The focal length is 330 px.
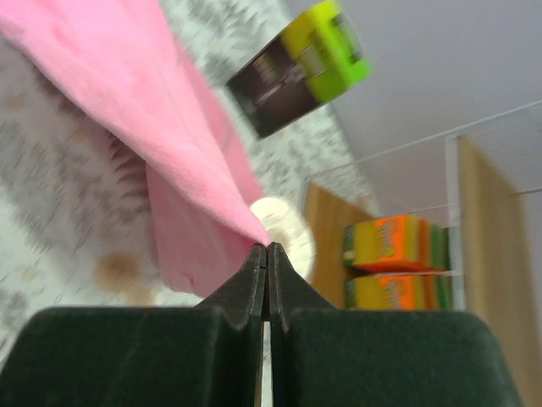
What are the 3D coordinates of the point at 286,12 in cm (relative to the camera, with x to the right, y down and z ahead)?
(2.9, -36.2, 61.3)

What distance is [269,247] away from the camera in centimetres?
13.8

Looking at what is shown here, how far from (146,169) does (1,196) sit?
13.9 cm

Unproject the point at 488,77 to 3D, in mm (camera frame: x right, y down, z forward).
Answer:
(313, -187, 474)

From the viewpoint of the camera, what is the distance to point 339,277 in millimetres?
547

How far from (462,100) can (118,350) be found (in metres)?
0.59

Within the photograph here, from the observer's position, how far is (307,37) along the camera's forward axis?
370mm

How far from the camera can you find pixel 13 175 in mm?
314

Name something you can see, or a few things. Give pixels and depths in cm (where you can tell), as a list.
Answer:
- white roll (284,225): 37.4 cm
- cloth (161,102)

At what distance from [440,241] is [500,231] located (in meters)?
0.11

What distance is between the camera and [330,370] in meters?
0.03

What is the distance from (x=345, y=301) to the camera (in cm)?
54.5

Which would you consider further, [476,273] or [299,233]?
[299,233]

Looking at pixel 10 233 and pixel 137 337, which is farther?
pixel 10 233

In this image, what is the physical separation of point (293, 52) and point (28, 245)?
1.133ft

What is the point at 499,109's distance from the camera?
482 millimetres

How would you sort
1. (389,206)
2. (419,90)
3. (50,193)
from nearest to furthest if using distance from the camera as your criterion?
(50,193), (419,90), (389,206)

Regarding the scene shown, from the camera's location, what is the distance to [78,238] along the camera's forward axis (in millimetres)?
338
